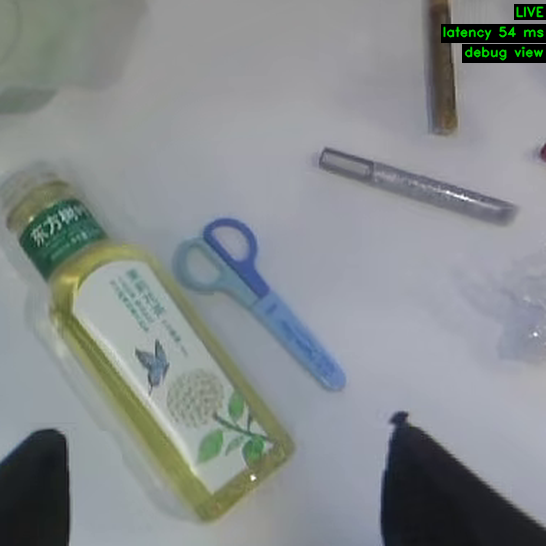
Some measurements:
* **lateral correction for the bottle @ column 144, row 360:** 0.037 metres to the left
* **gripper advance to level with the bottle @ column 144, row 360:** 0.201 metres
